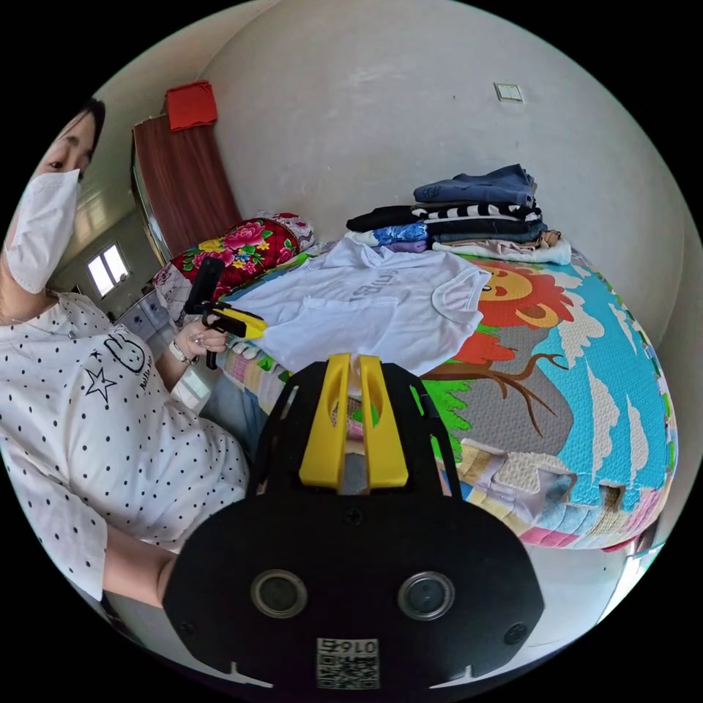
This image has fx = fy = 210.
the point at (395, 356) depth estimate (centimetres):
27.7
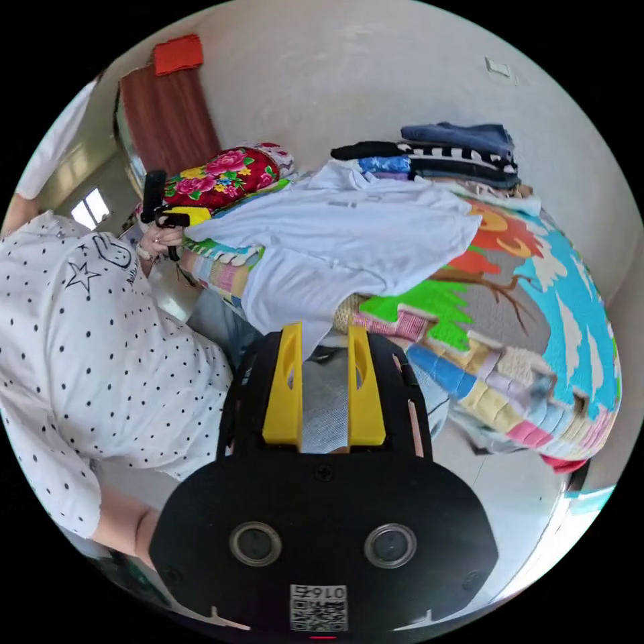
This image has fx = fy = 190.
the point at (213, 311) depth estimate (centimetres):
56.7
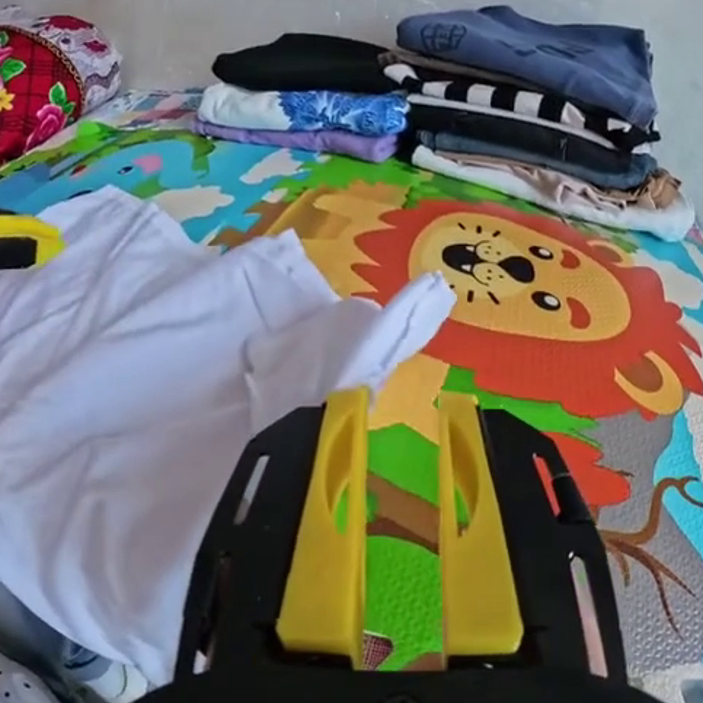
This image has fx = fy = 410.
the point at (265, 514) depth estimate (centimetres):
7.8
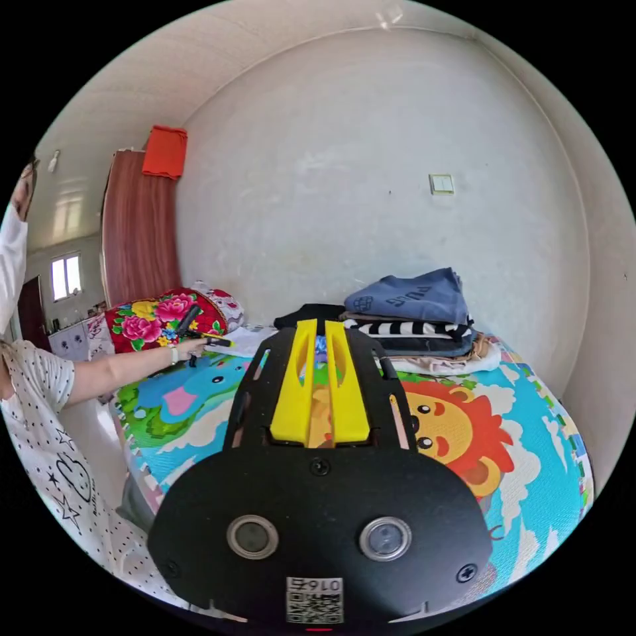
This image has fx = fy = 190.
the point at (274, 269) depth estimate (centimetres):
107.4
